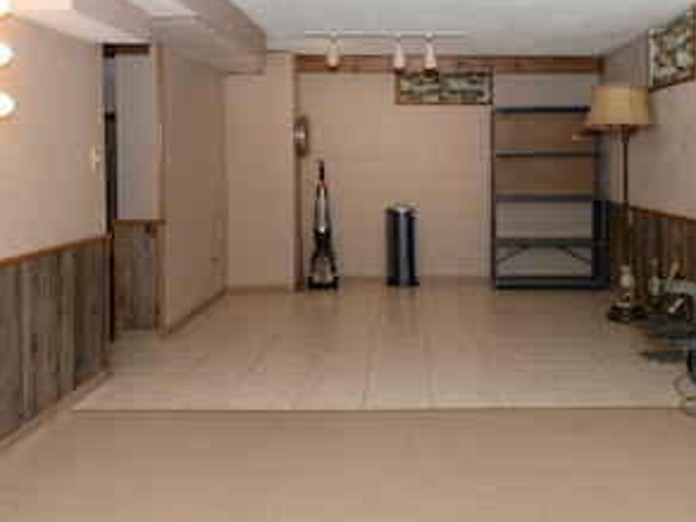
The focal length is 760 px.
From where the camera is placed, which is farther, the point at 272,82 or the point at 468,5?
the point at 272,82

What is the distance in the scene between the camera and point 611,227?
7.33 meters

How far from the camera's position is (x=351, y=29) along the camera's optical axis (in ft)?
19.2

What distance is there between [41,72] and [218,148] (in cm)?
344

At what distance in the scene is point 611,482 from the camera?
3002 millimetres

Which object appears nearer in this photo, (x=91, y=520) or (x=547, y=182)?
(x=91, y=520)

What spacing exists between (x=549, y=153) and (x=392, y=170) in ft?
5.33

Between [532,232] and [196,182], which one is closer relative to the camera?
[196,182]

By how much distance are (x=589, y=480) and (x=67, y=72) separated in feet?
10.2

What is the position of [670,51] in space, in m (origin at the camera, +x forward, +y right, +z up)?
(5.46, 2.42, 1.57)

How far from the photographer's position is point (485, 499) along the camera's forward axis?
2.89m

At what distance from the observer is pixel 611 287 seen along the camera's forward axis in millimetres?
7371

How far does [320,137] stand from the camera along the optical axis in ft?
25.8

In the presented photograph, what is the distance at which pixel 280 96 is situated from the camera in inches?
284

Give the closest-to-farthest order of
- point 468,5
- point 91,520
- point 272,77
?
point 91,520 → point 468,5 → point 272,77

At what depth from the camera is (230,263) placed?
295 inches

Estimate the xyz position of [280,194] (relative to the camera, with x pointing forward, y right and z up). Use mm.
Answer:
(7398, -651, 666)

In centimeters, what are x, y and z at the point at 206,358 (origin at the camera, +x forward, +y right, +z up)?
(506, -91, -62)

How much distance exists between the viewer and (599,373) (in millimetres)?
4502

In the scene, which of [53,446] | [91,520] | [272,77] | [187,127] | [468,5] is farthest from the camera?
[272,77]

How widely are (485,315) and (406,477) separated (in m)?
3.30

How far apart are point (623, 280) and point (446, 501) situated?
3.73 m

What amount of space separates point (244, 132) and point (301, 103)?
0.84 meters
